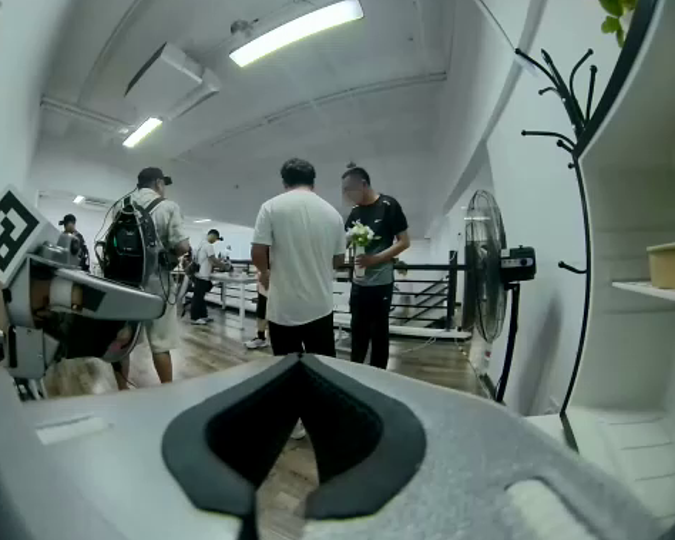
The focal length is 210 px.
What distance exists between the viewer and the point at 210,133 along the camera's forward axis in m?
2.962

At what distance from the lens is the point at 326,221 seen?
1.133 m

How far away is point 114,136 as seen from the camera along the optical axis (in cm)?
196.1

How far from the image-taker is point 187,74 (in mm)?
1333

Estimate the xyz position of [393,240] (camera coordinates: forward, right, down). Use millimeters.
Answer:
(1592, 418, -216)

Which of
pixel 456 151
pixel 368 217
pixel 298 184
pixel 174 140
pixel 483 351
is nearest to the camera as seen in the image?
pixel 298 184

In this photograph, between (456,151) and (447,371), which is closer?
(447,371)

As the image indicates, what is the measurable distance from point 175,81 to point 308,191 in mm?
2150

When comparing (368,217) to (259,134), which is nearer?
(368,217)

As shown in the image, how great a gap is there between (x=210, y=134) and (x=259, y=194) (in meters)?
1.943

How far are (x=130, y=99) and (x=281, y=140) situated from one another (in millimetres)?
2617

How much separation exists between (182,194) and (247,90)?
290.5 centimetres

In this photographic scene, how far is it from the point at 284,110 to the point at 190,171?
280.8cm

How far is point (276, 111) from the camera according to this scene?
2721 millimetres

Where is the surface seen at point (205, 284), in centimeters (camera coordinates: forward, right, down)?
(336.3, -229.7, 28.9)

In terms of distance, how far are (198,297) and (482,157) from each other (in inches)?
176.72

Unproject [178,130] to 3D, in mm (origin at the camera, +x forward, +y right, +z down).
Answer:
(2658, -2686, -2424)

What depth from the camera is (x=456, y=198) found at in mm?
3381

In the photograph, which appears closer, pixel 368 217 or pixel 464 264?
pixel 368 217

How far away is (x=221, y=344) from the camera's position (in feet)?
8.181

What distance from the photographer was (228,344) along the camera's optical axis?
2.503 metres

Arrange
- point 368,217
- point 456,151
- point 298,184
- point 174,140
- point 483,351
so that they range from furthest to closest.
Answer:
point 174,140, point 456,151, point 483,351, point 368,217, point 298,184

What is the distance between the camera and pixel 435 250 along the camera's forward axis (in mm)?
4363
